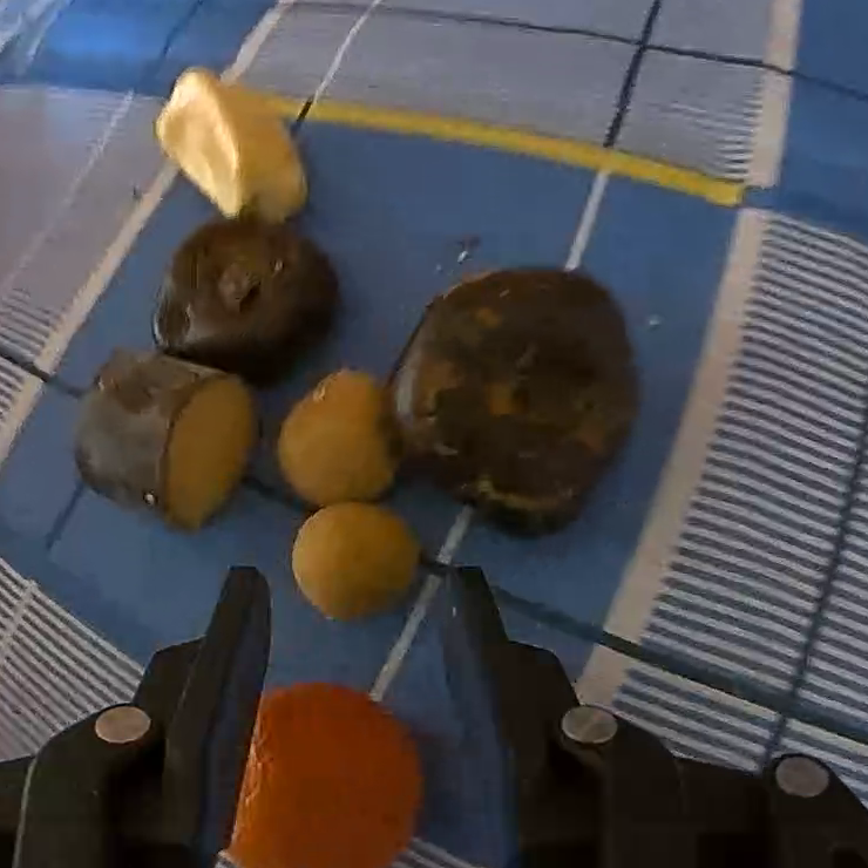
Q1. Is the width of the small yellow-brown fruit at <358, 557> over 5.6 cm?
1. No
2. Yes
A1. 1

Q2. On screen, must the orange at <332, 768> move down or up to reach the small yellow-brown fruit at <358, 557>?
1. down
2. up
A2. 2

